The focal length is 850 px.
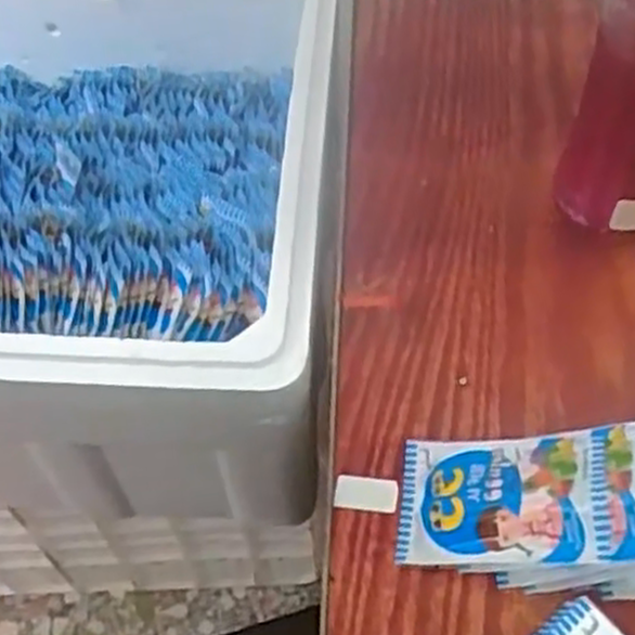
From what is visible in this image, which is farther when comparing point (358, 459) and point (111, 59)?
point (111, 59)

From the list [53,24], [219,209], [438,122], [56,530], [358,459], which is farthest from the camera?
[56,530]

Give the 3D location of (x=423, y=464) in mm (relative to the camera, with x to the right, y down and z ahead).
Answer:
(56, 77, 462)

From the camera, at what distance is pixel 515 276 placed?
1.727ft

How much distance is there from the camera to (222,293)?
0.668m

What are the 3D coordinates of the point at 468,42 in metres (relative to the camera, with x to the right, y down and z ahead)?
(0.119, -0.216, 0.646)

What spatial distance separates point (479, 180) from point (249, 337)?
8.07 inches

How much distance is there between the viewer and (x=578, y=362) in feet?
1.622

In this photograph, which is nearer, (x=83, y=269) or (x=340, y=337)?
(x=340, y=337)

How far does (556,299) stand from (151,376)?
244mm

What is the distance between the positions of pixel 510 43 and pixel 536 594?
1.327 ft

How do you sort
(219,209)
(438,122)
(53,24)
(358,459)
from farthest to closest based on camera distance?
(53,24)
(219,209)
(438,122)
(358,459)

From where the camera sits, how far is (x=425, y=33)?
0.657 metres

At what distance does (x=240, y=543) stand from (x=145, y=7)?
0.557 m

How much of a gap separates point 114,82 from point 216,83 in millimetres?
96

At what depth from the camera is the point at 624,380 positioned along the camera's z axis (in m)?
0.490

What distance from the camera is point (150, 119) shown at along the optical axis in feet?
2.499

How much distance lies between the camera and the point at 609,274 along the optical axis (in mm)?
521

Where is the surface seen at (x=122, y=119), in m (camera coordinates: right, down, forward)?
(-0.179, -0.182, 0.767)

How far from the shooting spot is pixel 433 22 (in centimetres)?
66.2

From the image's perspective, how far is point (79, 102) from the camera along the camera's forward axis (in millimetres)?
799

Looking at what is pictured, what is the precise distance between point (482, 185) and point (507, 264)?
7.0 centimetres
